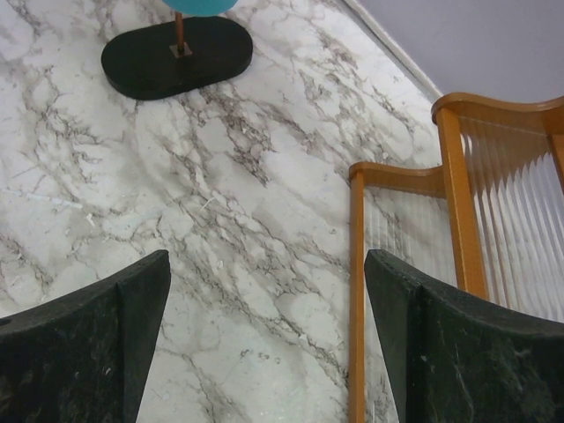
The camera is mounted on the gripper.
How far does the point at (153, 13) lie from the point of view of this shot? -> Approximately 545 millimeters
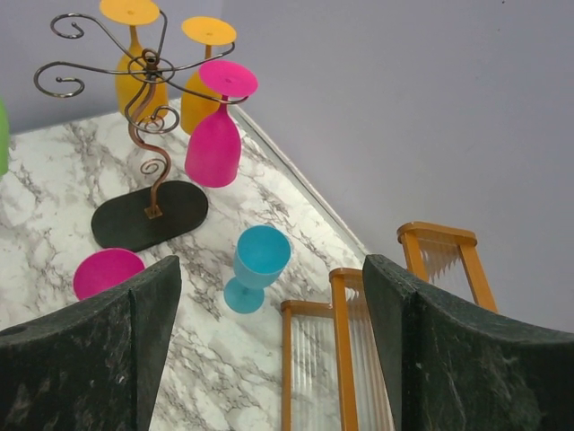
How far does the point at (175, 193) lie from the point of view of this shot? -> Approximately 714 millimeters
